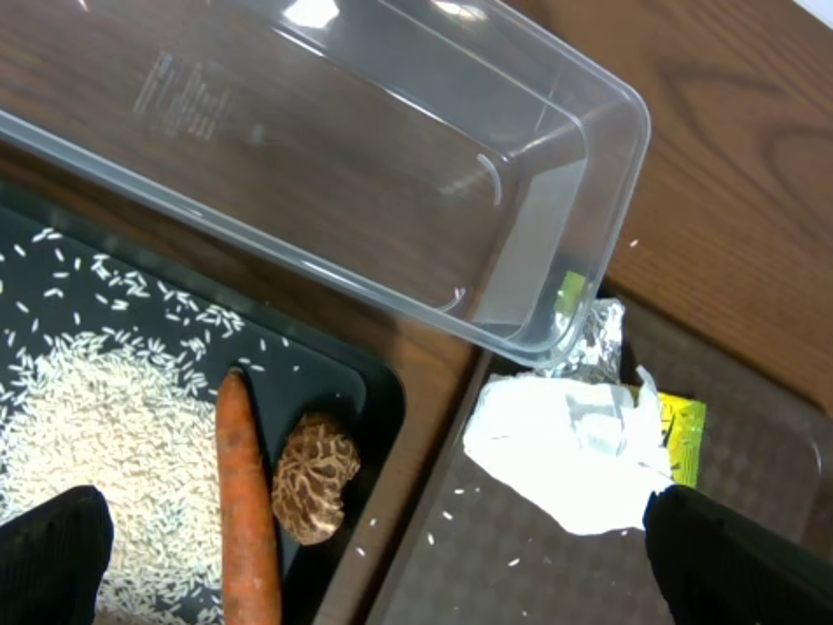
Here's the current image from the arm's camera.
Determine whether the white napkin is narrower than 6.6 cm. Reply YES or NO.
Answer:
NO.
